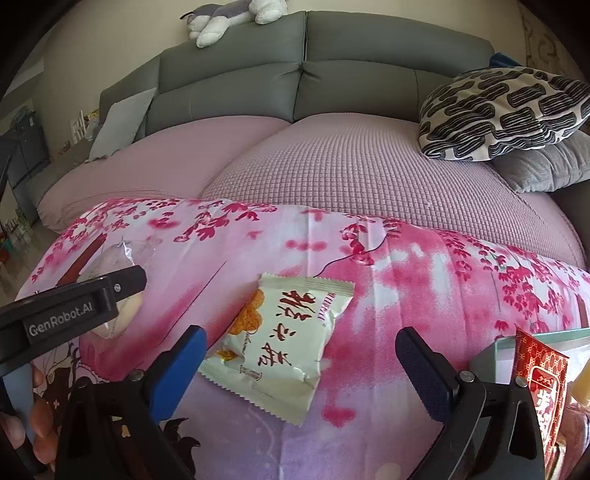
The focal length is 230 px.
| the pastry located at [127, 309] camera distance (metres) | 0.122 |
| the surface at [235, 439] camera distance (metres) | 0.088 |
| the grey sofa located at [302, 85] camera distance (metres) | 0.612 |
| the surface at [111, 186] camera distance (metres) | 0.385 |
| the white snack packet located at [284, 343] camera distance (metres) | 0.114 |
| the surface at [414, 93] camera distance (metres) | 0.490 |
